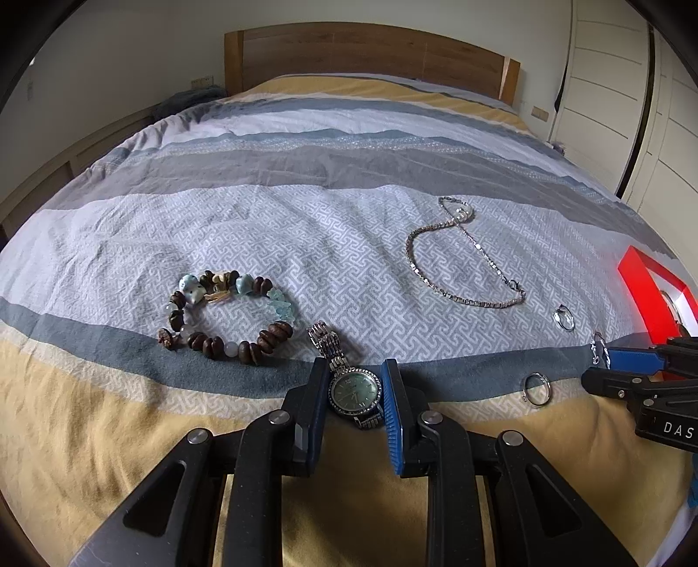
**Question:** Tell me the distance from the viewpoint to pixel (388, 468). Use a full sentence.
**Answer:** From where the picture was taken, pixel (388, 468) is about 8.9 cm away.

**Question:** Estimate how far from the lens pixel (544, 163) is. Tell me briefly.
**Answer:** The camera is separated from pixel (544, 163) by 50.3 cm.

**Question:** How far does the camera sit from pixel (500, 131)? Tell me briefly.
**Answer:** From the lens, pixel (500, 131) is about 77.5 cm away.

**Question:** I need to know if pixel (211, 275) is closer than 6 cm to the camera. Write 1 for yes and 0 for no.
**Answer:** 0

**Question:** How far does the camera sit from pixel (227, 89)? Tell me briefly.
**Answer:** In camera coordinates, pixel (227, 89) has a depth of 114.4 cm.

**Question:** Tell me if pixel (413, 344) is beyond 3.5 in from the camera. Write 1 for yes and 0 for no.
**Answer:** 1

